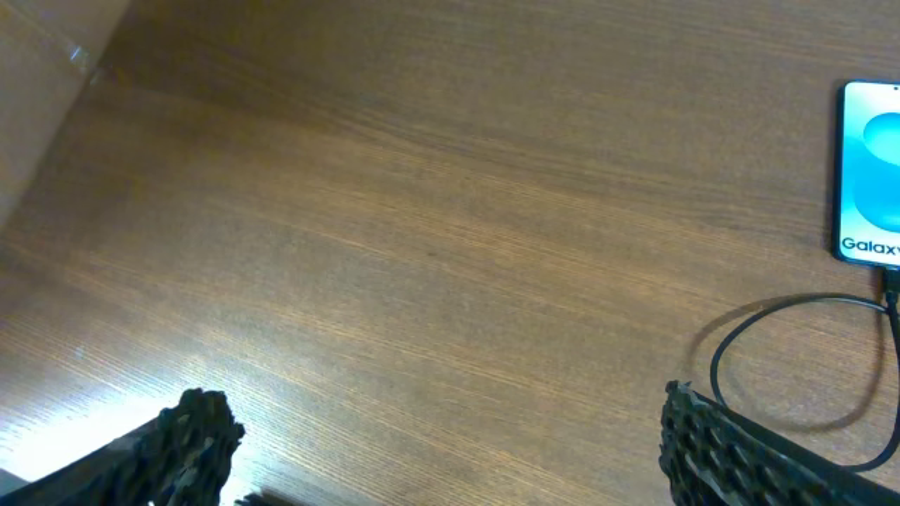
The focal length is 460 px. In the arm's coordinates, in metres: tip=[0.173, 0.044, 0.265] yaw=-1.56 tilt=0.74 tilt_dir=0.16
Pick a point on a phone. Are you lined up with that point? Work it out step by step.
Phone: at (866, 170)
Where the gripper would land if it went straight down: (494, 389)
Error right in the image ≈ 0.295 m
Error up in the image ≈ 0.168 m
Image right, in the arm's axes = (cos(yaw), sin(yaw)) = (cos(-1.56), sin(-1.56)) = (0.011, -1.000)
Image up, in the arm's axes = (-sin(yaw), cos(yaw)) = (1.000, 0.011)
Move = error right · image right + error up · image up = 0.295 · (0.011, -1.000) + 0.168 · (1.000, 0.011) = (0.171, -0.293) m
New position = tip + move = (0.173, 0.044) + (0.171, -0.293) = (0.344, -0.249) m
Distance to move = √(0.171² + (-0.293)²) = 0.339 m
Lined up (within 0.02 m)? 0.339 ≥ 0.02, so no
